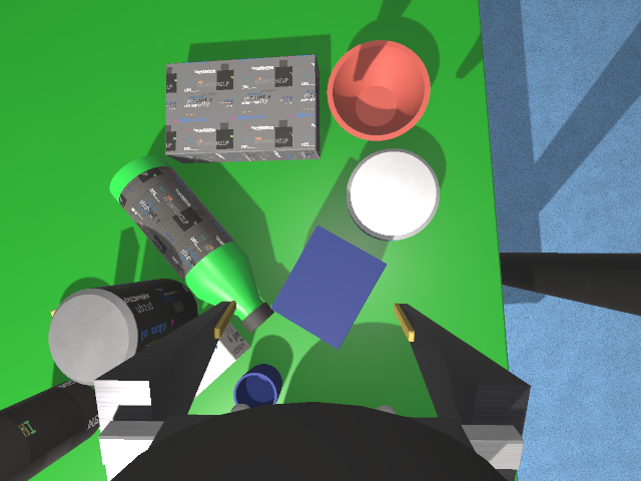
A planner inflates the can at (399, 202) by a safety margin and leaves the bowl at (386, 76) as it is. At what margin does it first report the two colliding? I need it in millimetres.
9
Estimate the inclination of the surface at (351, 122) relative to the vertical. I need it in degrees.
32
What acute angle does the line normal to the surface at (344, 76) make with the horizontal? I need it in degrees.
28
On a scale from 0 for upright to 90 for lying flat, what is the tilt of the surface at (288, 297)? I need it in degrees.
90
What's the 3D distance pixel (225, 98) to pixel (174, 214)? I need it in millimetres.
123
